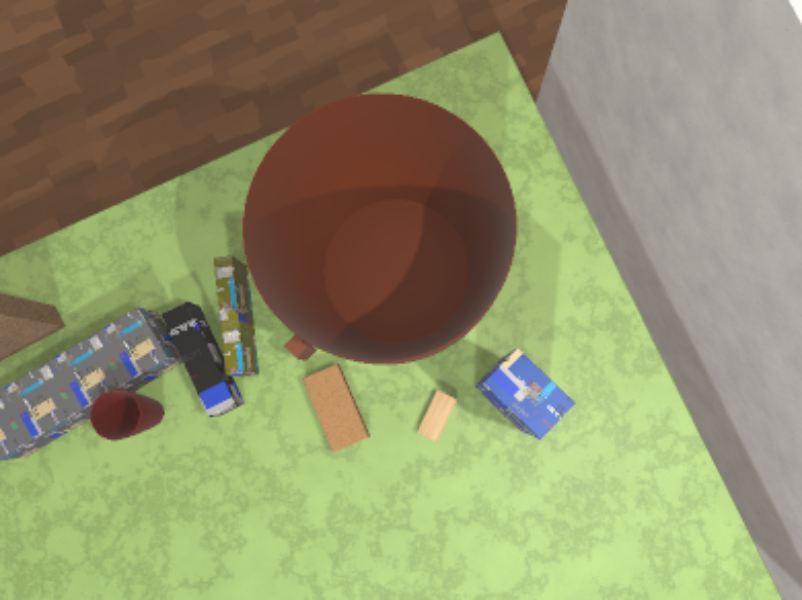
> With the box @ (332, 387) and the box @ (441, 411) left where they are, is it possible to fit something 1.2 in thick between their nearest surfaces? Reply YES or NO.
YES
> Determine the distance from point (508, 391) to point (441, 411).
about 7.3 in
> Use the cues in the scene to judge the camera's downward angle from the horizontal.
about 81°
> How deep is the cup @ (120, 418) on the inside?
about 3.3 in
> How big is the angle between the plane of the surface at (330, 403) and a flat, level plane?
about 0°
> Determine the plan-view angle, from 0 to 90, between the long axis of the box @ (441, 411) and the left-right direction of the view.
about 64°
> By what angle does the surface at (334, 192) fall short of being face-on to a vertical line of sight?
about 75°
